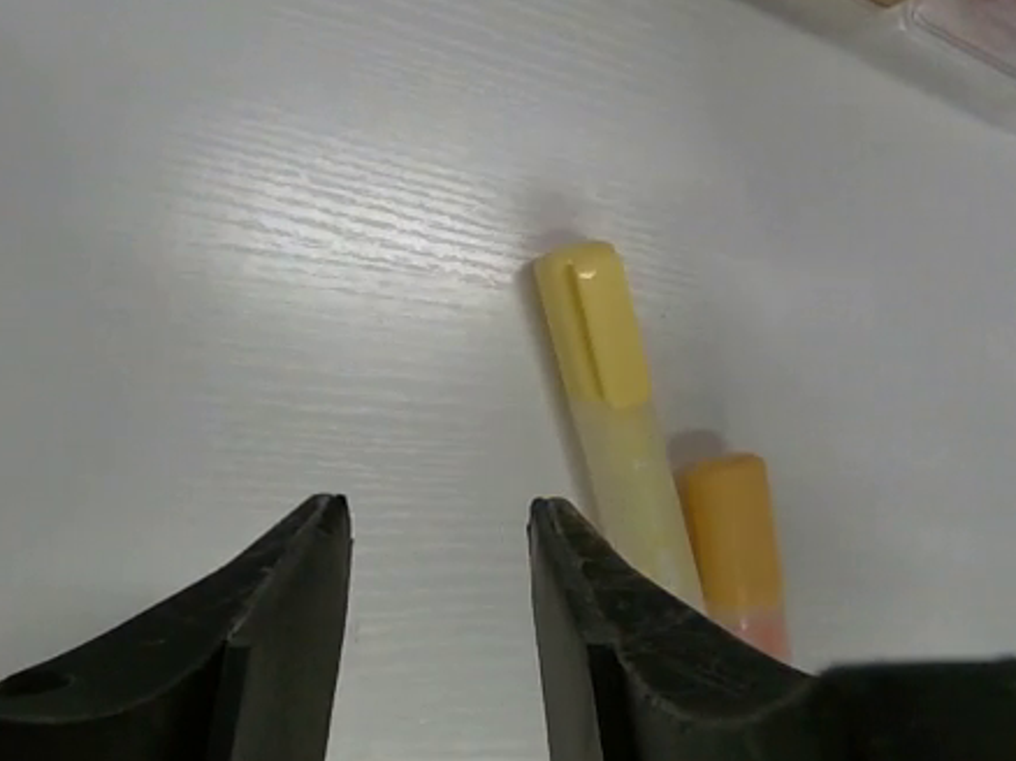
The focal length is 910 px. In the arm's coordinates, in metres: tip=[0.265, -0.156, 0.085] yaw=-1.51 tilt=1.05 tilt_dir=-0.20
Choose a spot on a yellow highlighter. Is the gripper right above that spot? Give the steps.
Yellow highlighter: pixel (606, 402)
Going straight down, the gripper lands at: (319, 511)
Offset right in the image ≈ 0.073 m
Offset up in the image ≈ 0.028 m
Image right, in the arm's axes = (cos(yaw), sin(yaw)) = (cos(-1.51), sin(-1.51)) = (0.061, -0.998)
Image up, in the arm's axes = (-sin(yaw), cos(yaw)) = (0.998, 0.061)
Move = offset right · image right + offset up · image up = 0.073 · (0.061, -0.998) + 0.028 · (0.998, 0.061) = (0.032, -0.071) m
New position = tip + move = (0.265, -0.156) + (0.032, -0.071) = (0.297, -0.227) m
Distance to move = √(0.032² + (-0.071)²) = 0.078 m
Lined up (within 0.02 m)? 0.078 ≥ 0.02, so no
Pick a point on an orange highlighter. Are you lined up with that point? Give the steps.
Orange highlighter: pixel (734, 530)
Going straight down, the gripper lands at: (319, 511)
Offset right in the image ≈ 0.113 m
Offset up in the image ≈ -0.006 m
Image right, in the arm's axes = (cos(yaw), sin(yaw)) = (cos(-1.51), sin(-1.51)) = (0.061, -0.998)
Image up, in the arm's axes = (-sin(yaw), cos(yaw)) = (0.998, 0.061)
Move = offset right · image right + offset up · image up = 0.113 · (0.061, -0.998) + (-0.006) · (0.998, 0.061) = (0.001, -0.113) m
New position = tip + move = (0.265, -0.156) + (0.001, -0.113) = (0.266, -0.269) m
Distance to move = √(0.001² + (-0.113)²) = 0.113 m
Lined up (within 0.02 m)? 0.113 ≥ 0.02, so no
